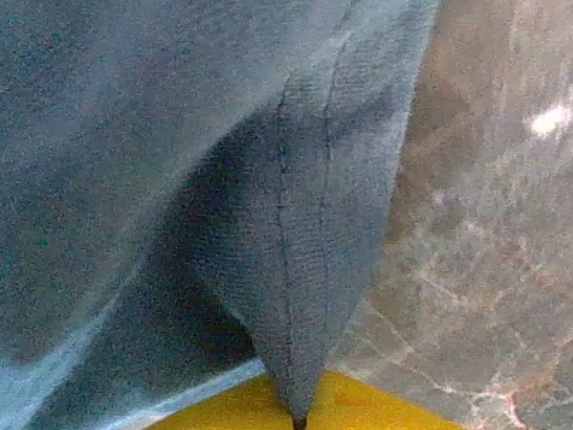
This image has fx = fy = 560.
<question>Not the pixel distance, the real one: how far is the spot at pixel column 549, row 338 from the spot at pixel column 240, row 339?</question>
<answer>5.3 centimetres.</answer>
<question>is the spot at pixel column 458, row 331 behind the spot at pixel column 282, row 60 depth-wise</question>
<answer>Yes.</answer>
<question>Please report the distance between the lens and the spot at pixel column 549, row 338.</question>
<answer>9.5 centimetres.</answer>
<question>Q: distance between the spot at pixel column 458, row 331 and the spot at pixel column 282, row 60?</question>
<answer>5.6 centimetres.</answer>
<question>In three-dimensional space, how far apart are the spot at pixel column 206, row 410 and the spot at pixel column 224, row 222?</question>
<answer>2.6 centimetres.</answer>
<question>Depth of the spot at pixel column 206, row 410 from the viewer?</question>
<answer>7.8 centimetres.</answer>
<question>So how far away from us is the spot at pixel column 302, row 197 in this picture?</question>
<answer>7.9 centimetres.</answer>
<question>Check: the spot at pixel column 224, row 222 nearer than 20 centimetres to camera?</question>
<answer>Yes.</answer>
